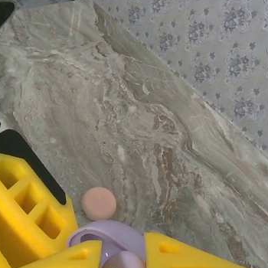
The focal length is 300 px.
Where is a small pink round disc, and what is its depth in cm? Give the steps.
Position in the image: (99, 200)
Endpoints: (81, 203), (116, 203)
Size in the image = 116 - 81 = 35 px
Actual size ≈ 4.9 cm
Distance = focal length · actual size / size in the image = 300 · 4.9 / 35 = 42.0 cm
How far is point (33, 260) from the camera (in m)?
0.111
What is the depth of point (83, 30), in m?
0.700
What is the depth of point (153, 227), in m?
0.434
